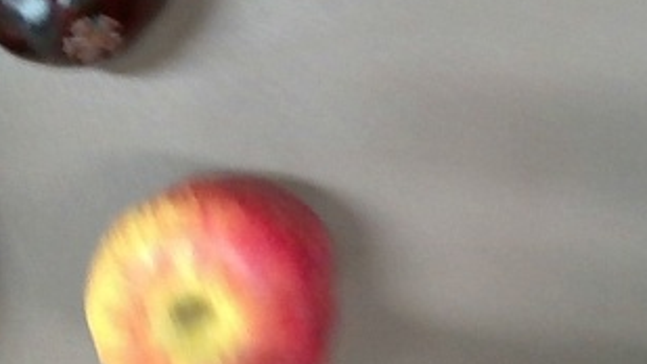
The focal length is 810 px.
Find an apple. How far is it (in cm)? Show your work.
Position in the image: (210, 277)
Opposite edges: (84, 302), (333, 302)
Apparent span = 333 - 84 = 249 px
True span ≈ 6.7 cm
Distance = focal length × true span / apparent span = 810 × 6.7 / 249 = 21.8 cm
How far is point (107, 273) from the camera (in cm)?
21.7
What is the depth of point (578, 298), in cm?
27.1
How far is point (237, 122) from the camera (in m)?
0.27
